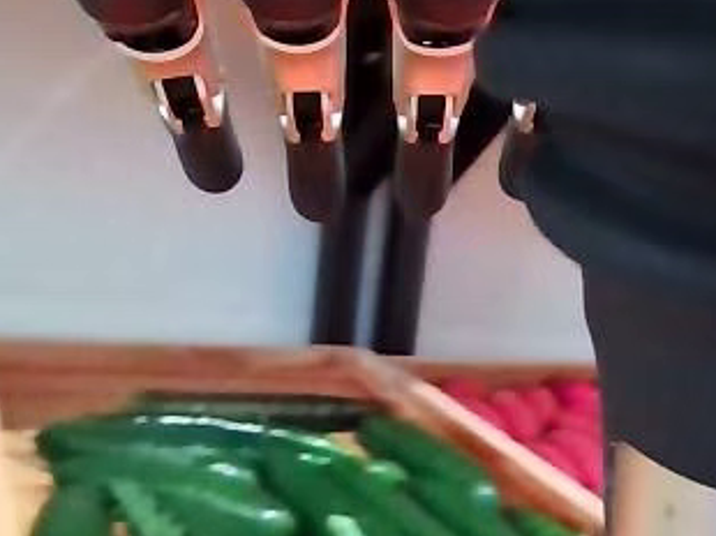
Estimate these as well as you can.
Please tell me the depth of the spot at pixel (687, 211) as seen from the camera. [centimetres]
5.4 cm.
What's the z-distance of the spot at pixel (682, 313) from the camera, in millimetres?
59 mm.
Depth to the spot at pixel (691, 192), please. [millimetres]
53 mm.
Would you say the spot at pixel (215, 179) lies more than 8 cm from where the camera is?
Yes.
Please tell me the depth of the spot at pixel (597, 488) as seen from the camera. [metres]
0.539 m.
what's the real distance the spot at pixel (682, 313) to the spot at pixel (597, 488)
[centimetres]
53.8 cm.
